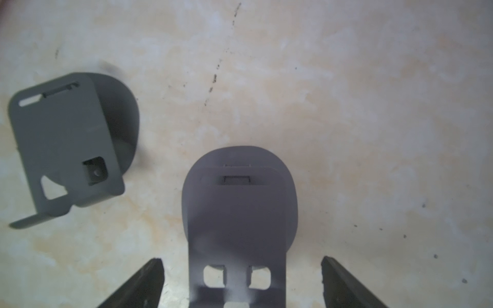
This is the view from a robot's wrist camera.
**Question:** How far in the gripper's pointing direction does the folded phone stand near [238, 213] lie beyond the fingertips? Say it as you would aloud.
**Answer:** Two centimetres

